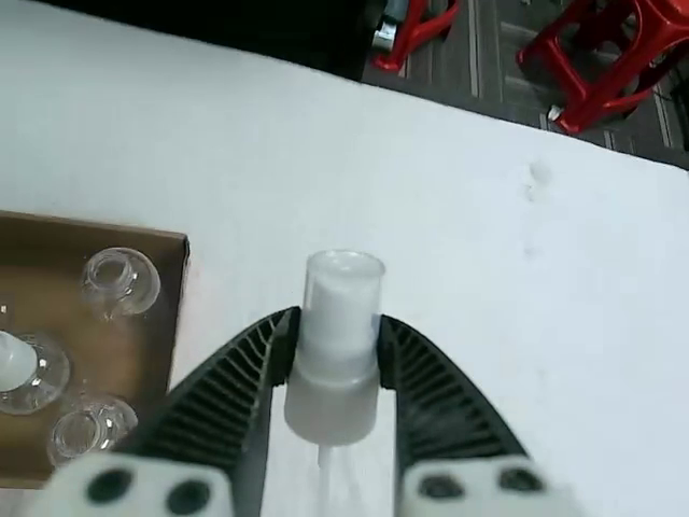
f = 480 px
### Please tell me the depth of the surface at (539,249) as seen from the camera.
[A] 17.9 in
[B] 56.1 in
[C] 31.7 in
[D] 99.5 in
A

### What's the camera depth reading for the surface at (30,303)?
[A] 13.0 in
[B] 21.6 in
[C] 36.0 in
A

### Is the surface at (607,460) less than 9.4 in from the camera?
[A] Yes
[B] No
B

### How far off is the surface at (284,475) from whoever took this picture?
[A] 23.3 in
[B] 13.1 in
B

### Which sits in front relative to the camera, the surface at (517,411) or the surface at (121,417)?
[A] the surface at (517,411)
[B] the surface at (121,417)
B

